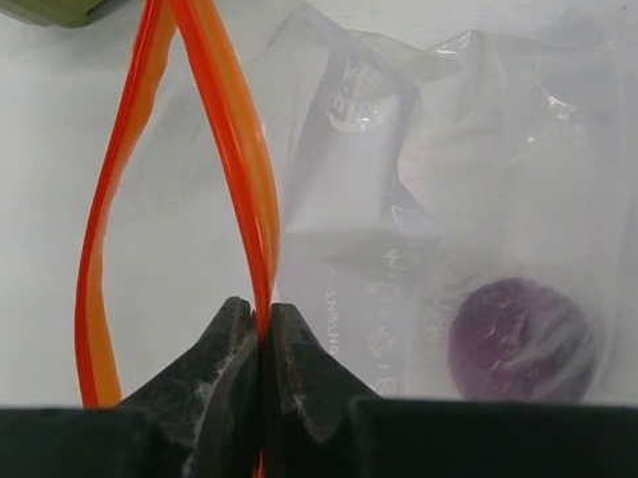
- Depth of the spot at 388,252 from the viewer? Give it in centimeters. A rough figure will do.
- approximately 36 cm
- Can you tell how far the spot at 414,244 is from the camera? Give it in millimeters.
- approximately 363 mm
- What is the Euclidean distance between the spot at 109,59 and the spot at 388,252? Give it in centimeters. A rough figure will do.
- approximately 27 cm
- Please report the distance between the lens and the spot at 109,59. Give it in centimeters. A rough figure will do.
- approximately 44 cm
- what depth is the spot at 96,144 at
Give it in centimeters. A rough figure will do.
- approximately 44 cm
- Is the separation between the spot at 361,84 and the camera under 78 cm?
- yes
